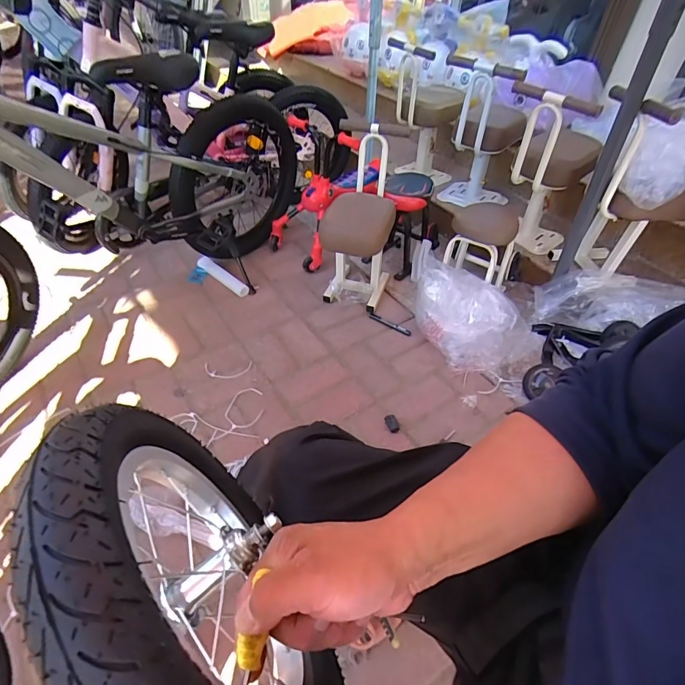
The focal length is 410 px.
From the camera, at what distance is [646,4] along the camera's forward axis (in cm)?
194.3

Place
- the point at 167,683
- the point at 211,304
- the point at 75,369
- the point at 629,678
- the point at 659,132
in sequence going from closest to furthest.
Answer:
the point at 167,683
the point at 629,678
the point at 659,132
the point at 75,369
the point at 211,304

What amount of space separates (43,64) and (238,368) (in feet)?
3.81

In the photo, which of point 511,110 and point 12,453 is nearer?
point 12,453

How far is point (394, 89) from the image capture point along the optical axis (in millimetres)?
1892

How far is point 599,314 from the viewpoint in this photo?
1.12 meters

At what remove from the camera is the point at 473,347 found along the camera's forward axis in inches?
44.98

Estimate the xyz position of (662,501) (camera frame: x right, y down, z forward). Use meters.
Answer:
(0.183, 0.091, 0.236)

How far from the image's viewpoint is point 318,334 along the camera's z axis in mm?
1233

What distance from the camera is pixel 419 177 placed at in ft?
4.54

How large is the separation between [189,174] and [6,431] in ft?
2.59

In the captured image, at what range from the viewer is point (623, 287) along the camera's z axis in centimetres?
114.2

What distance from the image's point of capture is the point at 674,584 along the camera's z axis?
0.708 feet

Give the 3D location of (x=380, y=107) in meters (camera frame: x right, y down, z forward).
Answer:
(0.190, -1.157, 2.043)

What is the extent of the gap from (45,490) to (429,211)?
1.55 metres

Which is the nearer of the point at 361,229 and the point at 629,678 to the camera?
the point at 629,678

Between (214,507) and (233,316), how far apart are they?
92.6 cm

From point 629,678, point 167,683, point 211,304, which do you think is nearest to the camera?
point 167,683

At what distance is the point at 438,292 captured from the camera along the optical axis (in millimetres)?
1134

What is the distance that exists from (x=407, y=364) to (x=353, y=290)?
1.116 ft

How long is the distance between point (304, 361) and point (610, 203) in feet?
2.90

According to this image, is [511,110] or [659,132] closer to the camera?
[659,132]

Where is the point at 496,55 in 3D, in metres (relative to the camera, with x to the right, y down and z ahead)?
(0.552, -1.027, 1.485)
